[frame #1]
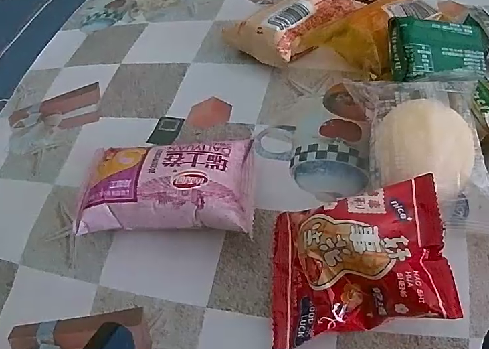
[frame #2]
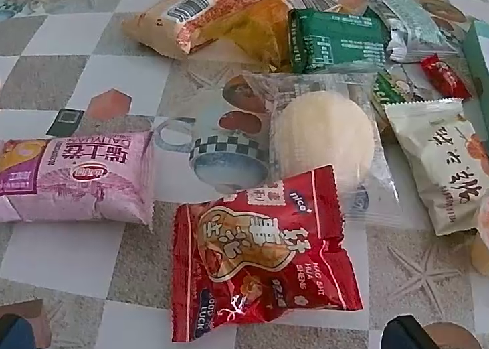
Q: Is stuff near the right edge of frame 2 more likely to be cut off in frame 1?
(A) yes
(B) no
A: A
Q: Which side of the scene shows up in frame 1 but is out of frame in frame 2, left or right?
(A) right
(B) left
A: B
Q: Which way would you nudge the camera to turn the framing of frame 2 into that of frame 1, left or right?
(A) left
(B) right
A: A
